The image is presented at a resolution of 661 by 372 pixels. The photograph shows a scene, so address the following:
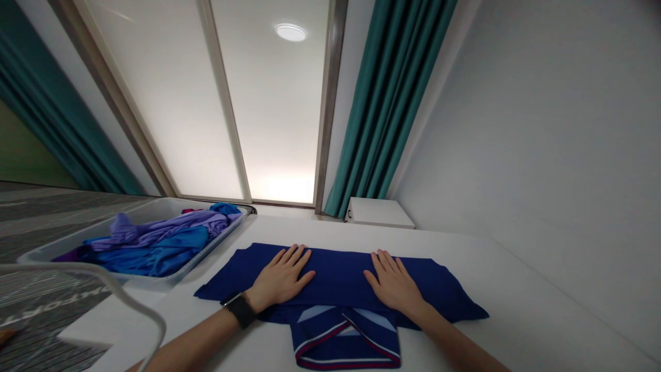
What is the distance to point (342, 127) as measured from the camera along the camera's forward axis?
1.174m

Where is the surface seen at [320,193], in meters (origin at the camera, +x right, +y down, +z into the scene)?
(-0.099, 0.067, 1.671)

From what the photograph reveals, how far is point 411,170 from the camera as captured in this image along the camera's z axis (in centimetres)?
137.1

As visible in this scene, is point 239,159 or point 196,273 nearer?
point 196,273

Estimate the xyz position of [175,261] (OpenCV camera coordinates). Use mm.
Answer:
(-349, 219, 366)

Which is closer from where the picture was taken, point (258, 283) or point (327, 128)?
point (258, 283)

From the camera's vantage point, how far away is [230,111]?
1.301 meters

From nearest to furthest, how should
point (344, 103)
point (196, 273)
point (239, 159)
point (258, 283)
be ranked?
point (258, 283) → point (196, 273) → point (344, 103) → point (239, 159)

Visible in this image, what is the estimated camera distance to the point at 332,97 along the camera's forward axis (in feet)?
3.667

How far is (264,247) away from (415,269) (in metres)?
0.409

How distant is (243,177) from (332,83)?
57.14 inches

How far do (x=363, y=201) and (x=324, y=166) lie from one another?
0.531 metres

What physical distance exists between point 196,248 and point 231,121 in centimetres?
143.3

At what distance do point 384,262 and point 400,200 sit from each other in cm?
121.9

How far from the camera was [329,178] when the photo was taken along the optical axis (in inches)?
58.31

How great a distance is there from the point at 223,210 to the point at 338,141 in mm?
979

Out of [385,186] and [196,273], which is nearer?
[196,273]

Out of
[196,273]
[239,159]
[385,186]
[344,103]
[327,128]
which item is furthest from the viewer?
[239,159]

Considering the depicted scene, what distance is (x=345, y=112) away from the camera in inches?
43.67

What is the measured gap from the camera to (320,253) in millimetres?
452

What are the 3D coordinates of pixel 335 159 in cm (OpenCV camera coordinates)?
(4.8, -31.9, 134.3)

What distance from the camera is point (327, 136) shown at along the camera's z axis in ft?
4.259

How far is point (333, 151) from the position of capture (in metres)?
1.326
